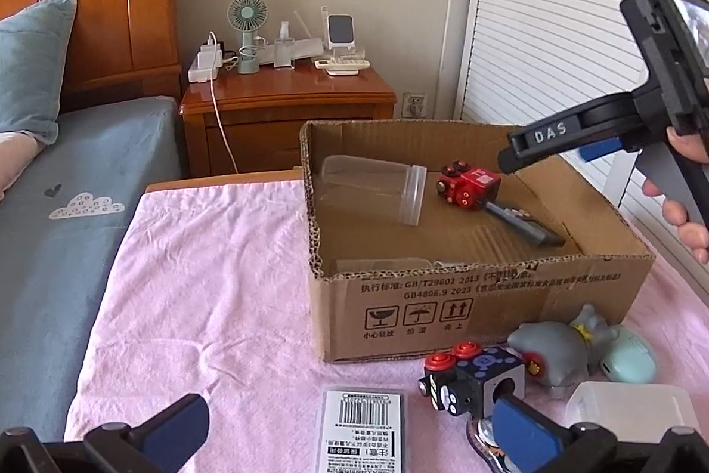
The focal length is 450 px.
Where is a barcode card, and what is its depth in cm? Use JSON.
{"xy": [364, 454], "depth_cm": 23.9}
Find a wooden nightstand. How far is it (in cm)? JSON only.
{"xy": [288, 111], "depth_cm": 90.6}
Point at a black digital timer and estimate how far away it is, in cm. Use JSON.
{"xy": [526, 227], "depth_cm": 37.6}
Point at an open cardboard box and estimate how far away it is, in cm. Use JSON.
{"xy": [476, 305], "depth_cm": 27.6}
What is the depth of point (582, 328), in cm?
27.7
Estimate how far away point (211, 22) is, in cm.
103.1
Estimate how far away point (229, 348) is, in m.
0.303
